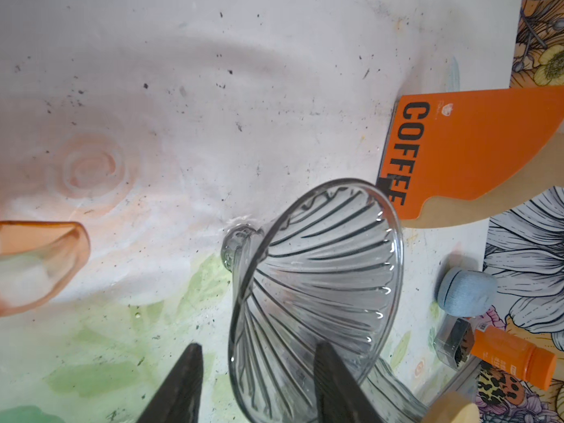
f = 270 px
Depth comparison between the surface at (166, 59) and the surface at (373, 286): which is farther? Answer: The surface at (373, 286) is the more distant one.
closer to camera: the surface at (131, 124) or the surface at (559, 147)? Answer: Pretty sure it's the surface at (131, 124).
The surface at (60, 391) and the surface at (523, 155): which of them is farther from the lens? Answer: The surface at (523, 155) is more distant.
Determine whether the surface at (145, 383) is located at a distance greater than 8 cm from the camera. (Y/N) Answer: Y
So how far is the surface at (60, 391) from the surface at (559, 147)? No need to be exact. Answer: Straight line: 33 cm.
